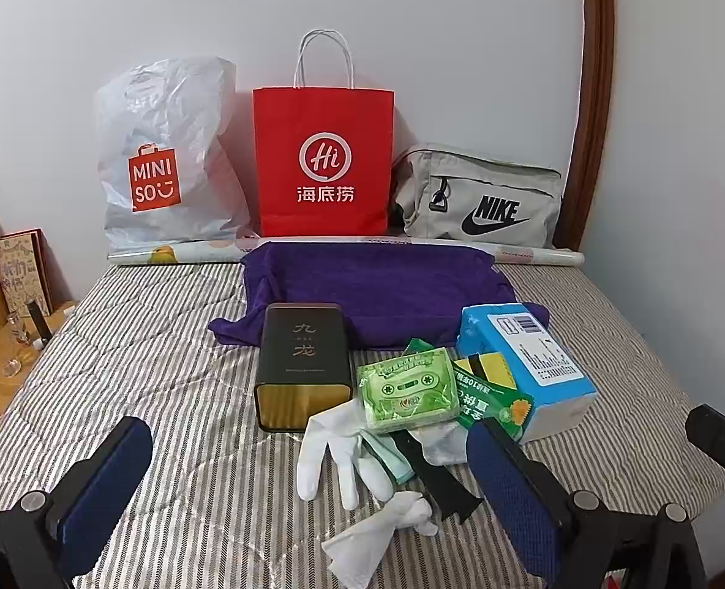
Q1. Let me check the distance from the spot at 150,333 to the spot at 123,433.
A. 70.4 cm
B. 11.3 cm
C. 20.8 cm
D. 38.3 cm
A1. D

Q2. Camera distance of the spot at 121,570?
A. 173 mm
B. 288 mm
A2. A

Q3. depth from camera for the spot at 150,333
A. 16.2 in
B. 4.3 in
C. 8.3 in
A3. A

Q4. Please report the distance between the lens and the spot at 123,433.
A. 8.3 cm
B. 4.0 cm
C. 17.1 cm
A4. A

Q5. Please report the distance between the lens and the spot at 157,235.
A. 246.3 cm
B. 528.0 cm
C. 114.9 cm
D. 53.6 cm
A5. D

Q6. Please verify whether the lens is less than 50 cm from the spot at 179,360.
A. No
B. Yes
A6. B

